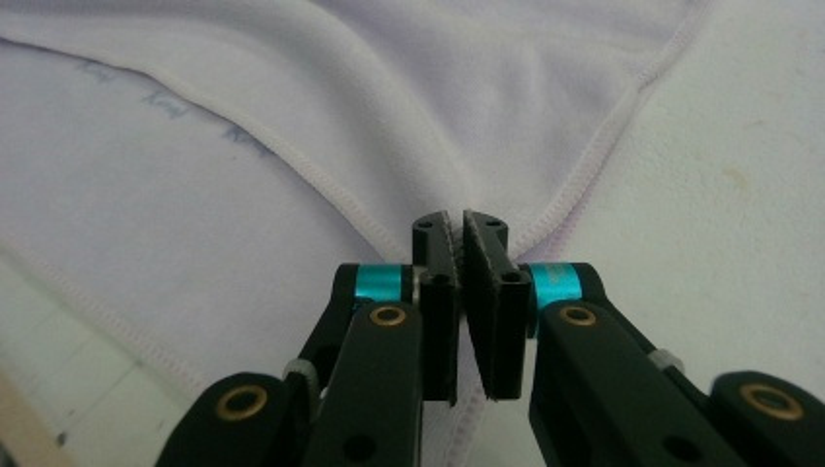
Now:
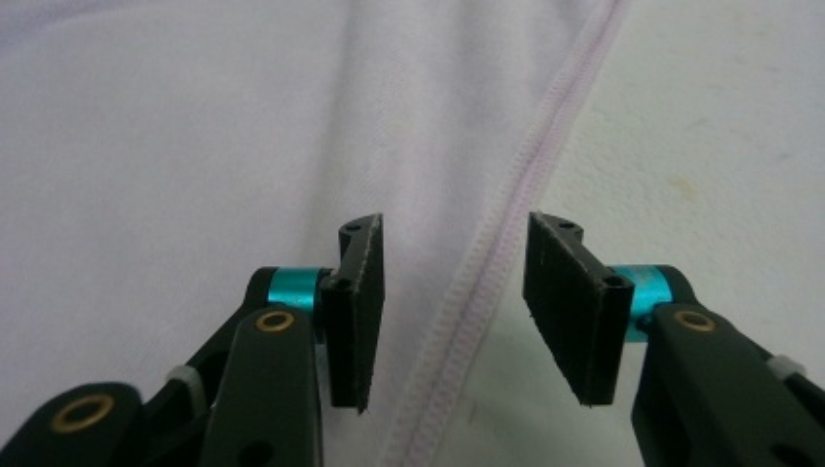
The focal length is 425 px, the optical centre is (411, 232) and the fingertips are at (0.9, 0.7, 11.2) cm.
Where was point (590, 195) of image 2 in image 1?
[651, 176]
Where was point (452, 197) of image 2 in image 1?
[521, 190]
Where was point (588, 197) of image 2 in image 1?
[649, 177]
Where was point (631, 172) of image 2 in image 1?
[689, 160]
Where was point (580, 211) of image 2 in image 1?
[642, 188]
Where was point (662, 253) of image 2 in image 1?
[714, 230]
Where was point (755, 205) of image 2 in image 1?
[803, 198]
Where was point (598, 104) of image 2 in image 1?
[663, 100]
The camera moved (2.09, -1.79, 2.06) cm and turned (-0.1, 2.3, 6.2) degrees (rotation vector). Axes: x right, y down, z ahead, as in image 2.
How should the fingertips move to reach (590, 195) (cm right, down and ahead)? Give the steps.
In image 1: (651, 176)
Lens distortion: small
With the camera's turn undone = (651, 176) rotated by (0.1, -2.3, -6.2) degrees = (622, 152)
Parallax in y = 152 - 195 = -43 px
Pixels from centre = 152 - 232 = -80 px
Depth = (focal length · move down - pixels from centre · move ahead) / parallax = (425 · (-1.79) - (-80) · 2.06) / (-43) = (-760.75 - (-164.8)) / (-43) = -595.95 / (-43) = 13.9 cm
Right of the camera = (x - centre x) · depth / focal length = (590 - 411) · 13.9 / 425 = 5.9 cm
Down from the camera = (y - centre y) · depth / focal length = (195 - 232) · 13.9 / 425 = -1.2 cm
Offset = (right, down, depth) - fingertips = (5.9, -1.2, 13.9) - (0.9, 0.7, 11.2) = (5.0, -1.9, 2.7) cm
If I closed now, would that point be between the fingertips? no
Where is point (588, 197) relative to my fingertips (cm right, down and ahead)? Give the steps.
In image 1: (649, 177)
Lens distortion: small
With the camera's turn undone = (649, 177) rotated by (0.1, -2.3, -6.2) degrees = (620, 153)
Parallax in y = 153 - 197 = -44 px
Pixels from centre = 153 - 232 = -79 px
Depth = (focal length · move down - pixels from centre · move ahead) / parallax = (425 · (-1.79) - (-79) · 2.06) / (-44) = (-760.75 - (-162.74)) / (-44) = -598.01 / (-44) = 13.6 cm
Right of the camera = (x - centre x) · depth / focal length = (588 - 411) · 13.6 / 425 = 5.7 cm
Down from the camera = (y - centre y) · depth / focal length = (197 - 232) · 13.6 / 425 = -1.1 cm
Offset = (right, down, depth) - fingertips = (5.7, -1.1, 13.6) - (0.9, 0.7, 11.2) = (4.8, -1.8, 2.4) cm
If I closed now, would that point be between the fingertips? no
